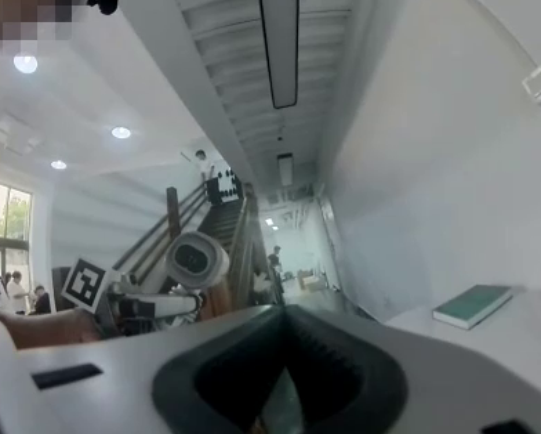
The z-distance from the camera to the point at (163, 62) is 41.8 inches.
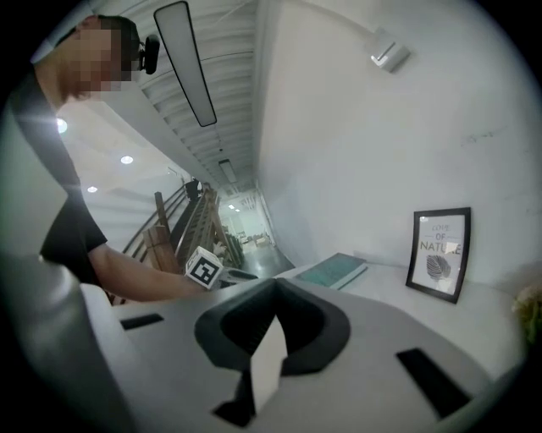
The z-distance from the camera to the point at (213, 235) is 105.1 inches.
